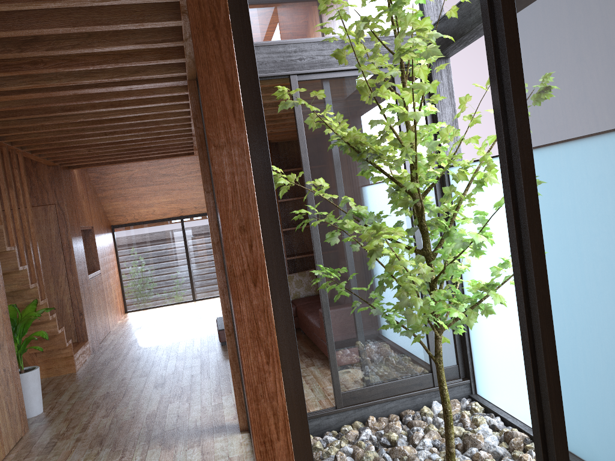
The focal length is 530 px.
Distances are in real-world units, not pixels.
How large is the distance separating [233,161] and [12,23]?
1.52m

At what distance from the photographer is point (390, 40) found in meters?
3.65

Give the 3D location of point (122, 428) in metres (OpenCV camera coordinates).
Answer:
(-1.40, 1.41, 3.85)

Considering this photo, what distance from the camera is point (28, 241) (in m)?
4.90

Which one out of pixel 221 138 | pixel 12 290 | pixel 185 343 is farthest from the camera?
pixel 185 343

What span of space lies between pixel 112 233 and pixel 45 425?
218 inches

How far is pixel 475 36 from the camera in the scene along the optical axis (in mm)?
3294

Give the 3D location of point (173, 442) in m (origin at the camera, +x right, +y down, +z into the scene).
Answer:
(-0.93, 1.36, 3.46)

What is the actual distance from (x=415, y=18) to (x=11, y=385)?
375cm

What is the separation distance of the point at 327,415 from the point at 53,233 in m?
4.35

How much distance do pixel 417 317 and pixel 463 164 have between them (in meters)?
0.79

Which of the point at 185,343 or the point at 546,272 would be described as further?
the point at 185,343

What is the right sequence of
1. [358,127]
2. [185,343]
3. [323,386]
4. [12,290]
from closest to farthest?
[358,127] → [323,386] → [12,290] → [185,343]

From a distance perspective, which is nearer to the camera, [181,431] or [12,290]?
[181,431]

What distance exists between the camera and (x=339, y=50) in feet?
7.94

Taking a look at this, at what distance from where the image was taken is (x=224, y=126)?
137cm

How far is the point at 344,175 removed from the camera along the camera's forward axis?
3622 millimetres

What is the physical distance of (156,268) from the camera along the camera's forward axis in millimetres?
9477

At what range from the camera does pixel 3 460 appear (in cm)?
356

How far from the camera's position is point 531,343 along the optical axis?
5.40 ft

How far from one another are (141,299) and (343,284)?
7.45 meters

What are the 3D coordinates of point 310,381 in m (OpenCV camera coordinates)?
(-0.04, 1.19, 4.30)
